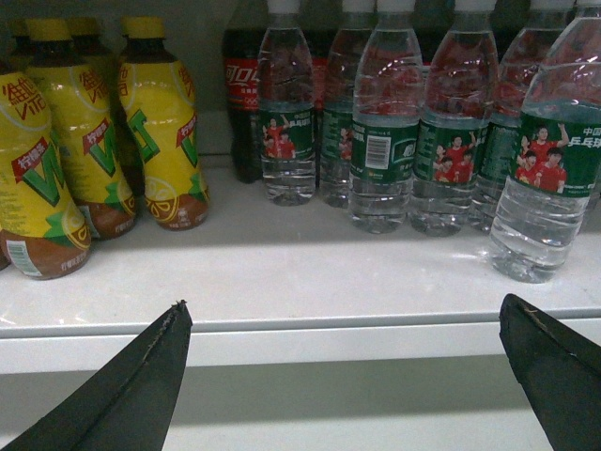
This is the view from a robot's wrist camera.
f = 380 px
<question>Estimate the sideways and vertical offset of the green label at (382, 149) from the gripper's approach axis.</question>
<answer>63 mm right, 41 mm down</answer>
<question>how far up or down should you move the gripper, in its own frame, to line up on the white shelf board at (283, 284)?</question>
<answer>137 mm down</answer>
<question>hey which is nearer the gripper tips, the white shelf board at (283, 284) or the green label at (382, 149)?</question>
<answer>white shelf board</answer>
